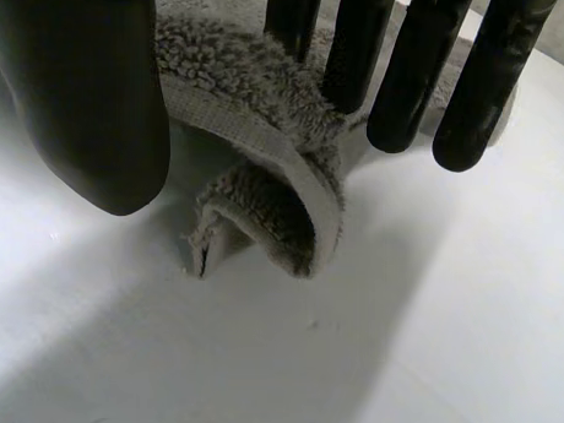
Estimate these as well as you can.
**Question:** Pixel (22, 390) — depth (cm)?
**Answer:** 10.8

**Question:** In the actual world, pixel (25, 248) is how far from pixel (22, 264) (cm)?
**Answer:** 0.5

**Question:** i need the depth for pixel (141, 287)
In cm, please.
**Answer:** 13.3

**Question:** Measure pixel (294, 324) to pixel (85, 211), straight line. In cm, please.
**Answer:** 6.9

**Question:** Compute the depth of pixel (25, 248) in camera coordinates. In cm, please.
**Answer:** 12.9

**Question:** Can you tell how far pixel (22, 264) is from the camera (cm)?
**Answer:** 12.6

